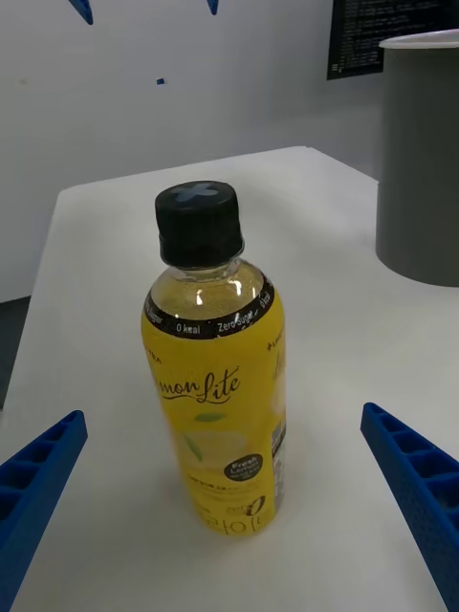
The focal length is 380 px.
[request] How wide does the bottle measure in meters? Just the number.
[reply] 0.059
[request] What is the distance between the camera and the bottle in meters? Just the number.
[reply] 0.145
